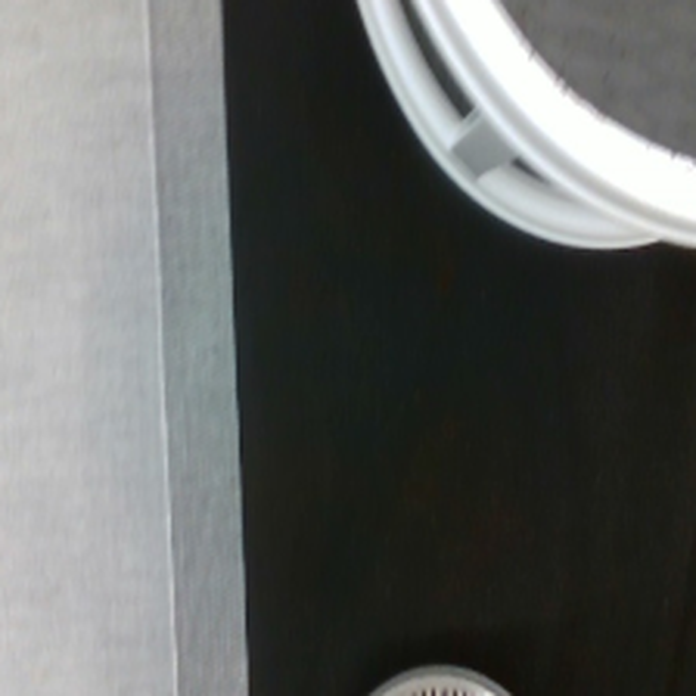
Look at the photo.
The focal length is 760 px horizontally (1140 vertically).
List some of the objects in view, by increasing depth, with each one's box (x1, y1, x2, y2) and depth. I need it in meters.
- light gray cloth: [503, 0, 696, 155], 0.270 m
- white round plastic basket: [357, 0, 696, 249], 0.276 m
- light gray cloth: [0, 0, 245, 696], 0.451 m

